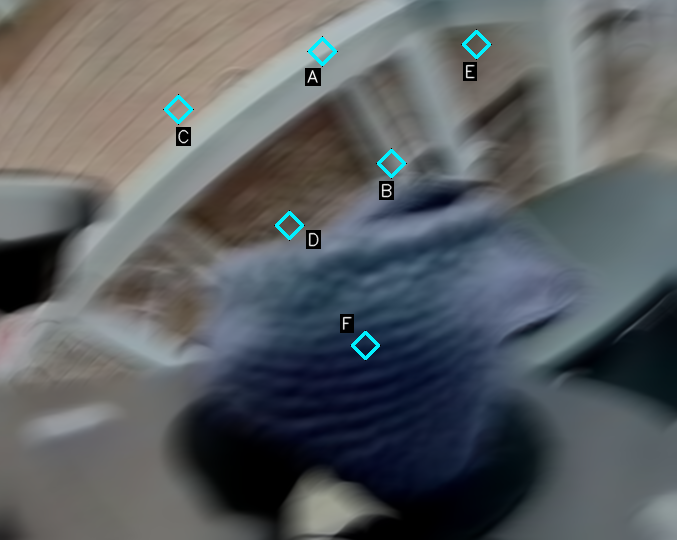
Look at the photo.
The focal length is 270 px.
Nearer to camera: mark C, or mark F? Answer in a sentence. Mark C and mark F differ in depth, and the closer of them is mark F.
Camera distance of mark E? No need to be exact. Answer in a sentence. Looking through the camera, mark E is about 81 centimeters away.
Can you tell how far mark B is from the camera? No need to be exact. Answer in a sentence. In camera coordinates, mark B has a depth of 97 centimeters.
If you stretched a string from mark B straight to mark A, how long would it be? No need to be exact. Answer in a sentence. Mark B and mark A sit about 76 centimeters from each other.
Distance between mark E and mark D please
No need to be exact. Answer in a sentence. As the crow flies, mark E to mark D is 113 centimeters.
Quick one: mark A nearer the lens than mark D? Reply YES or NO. YES.
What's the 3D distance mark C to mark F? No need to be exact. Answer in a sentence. Measured in 3D, the distance from mark C to mark F is 97 centimeters.
